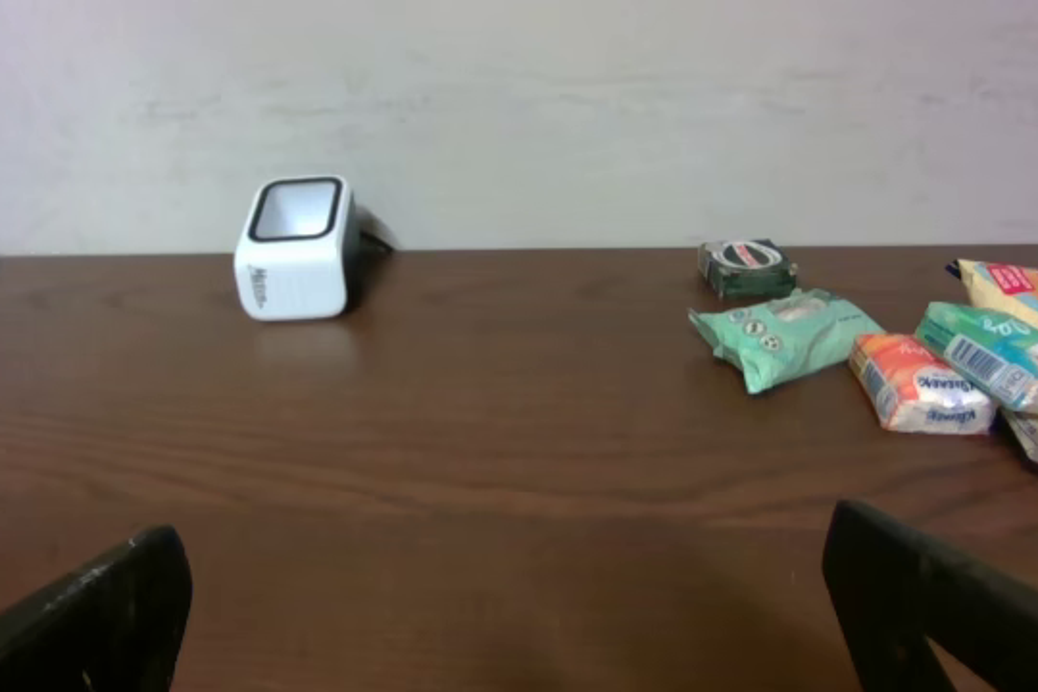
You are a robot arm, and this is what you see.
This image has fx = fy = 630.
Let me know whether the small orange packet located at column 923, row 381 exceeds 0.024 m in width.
yes
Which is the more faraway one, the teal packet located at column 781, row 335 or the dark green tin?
The dark green tin is the farther one.
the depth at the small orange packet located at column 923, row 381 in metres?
It's roughly 0.349 m from the lens.
